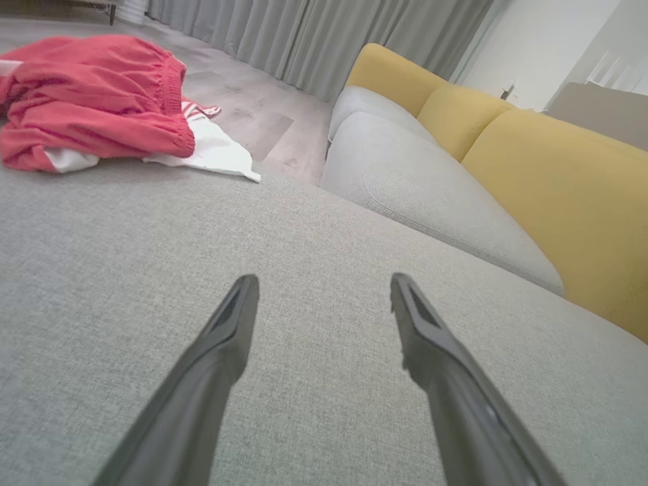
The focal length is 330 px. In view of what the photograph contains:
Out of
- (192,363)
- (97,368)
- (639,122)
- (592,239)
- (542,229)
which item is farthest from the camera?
(639,122)

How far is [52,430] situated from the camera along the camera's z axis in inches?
5.24

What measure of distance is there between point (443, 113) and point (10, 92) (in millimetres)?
2261

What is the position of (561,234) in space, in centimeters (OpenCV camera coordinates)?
(64.2, -2.3, 87.8)

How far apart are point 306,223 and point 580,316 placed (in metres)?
0.447

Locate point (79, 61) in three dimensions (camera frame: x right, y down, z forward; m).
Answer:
(-0.214, -0.159, 0.285)

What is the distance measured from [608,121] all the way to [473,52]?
7.208ft

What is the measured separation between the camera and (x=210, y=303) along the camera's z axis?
0.212 meters

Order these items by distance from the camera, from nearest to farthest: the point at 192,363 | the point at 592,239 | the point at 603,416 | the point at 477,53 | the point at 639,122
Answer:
the point at 192,363
the point at 603,416
the point at 592,239
the point at 639,122
the point at 477,53

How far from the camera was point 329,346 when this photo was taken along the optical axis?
0.223 metres

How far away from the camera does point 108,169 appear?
0.288m

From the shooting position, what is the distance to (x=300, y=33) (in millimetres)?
3289

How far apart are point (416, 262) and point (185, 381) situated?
0.340 meters

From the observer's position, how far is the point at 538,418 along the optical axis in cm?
24.9

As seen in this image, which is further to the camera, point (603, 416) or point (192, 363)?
point (603, 416)

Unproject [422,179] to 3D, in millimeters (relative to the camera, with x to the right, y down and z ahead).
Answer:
(242, -156, 818)

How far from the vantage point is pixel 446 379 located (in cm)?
6.9

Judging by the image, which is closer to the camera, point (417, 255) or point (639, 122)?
point (417, 255)

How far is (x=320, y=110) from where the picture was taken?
118.62 inches

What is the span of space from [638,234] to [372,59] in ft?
7.803

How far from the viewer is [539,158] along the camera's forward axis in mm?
1107

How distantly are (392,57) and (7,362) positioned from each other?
2.966 m

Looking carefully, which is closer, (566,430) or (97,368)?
(97,368)
